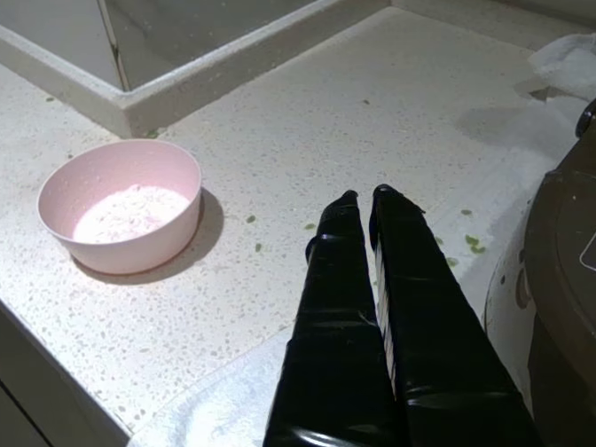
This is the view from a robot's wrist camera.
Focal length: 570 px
Q: How much distance lies between the point at (556,317) and the point at (189,311), point to point in inches? Just the number.
A: 11.4
Q: Guess how far the point at (189,311) is from the lens. (Unit: inches) Just the number.
A: 15.8
Q: Depth ordering question: the point at (487,22) in front of the point at (587,406) relative to the camera? Return a boolean.
A: false
Q: How far is the point at (293,216) from where the picture was taken in inches? Just the number.
A: 18.4
Q: Camera distance of the point at (300,3) in inches? Just the number.
A: 26.0
